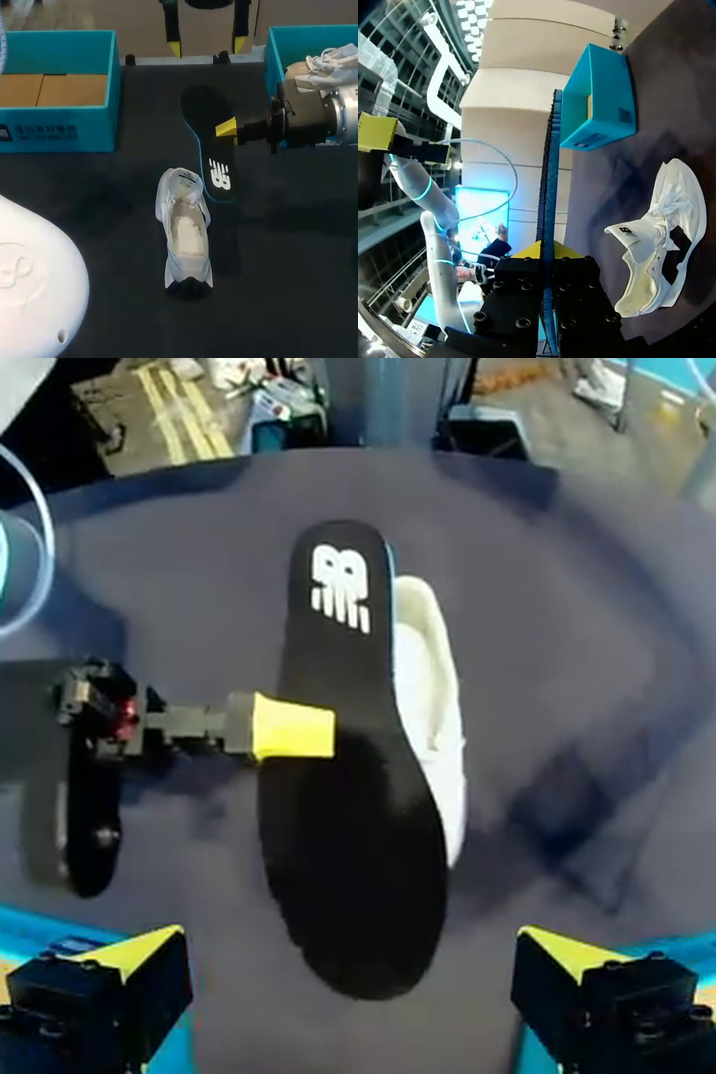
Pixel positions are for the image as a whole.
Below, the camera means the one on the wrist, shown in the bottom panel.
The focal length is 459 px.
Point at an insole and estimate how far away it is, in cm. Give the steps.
Position in the image: (356, 787)
Edge pixels: (260, 779), (413, 749)
Size in the image = √((413 - 260)² + (779 - 749)²) = 156 px
Actual size ≈ 7.3 cm
Depth = focal length × actual size / size in the image = 459 × 7.3 / 156 = 21.5 cm
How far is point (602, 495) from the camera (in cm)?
50.1
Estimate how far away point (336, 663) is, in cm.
22.1
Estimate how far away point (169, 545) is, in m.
0.514
